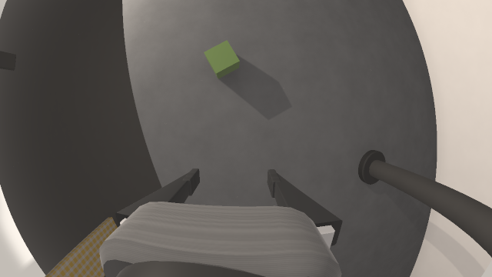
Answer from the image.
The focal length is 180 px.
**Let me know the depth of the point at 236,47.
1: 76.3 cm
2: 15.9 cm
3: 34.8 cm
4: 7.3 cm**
3

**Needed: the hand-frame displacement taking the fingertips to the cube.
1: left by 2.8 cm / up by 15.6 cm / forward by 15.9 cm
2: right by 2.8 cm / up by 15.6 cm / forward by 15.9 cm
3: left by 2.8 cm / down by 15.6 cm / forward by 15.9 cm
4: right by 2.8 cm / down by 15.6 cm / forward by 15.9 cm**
1

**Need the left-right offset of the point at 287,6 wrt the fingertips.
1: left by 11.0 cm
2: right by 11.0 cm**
2

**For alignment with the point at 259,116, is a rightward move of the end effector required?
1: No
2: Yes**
2

